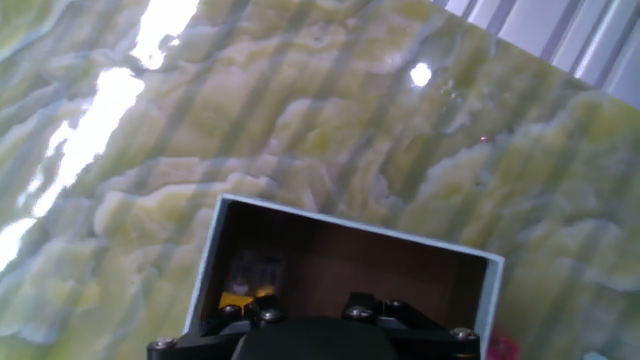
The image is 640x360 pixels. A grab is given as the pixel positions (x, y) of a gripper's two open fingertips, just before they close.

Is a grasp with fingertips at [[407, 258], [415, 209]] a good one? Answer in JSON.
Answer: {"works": false, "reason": "off_balance"}

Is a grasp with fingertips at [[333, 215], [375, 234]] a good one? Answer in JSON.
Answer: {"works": false, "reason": "too_narrow"}

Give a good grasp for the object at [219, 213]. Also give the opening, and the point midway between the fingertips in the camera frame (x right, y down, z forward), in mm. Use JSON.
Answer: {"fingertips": [[345, 197], [351, 249]], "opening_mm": 33, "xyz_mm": [16, 30, 284]}

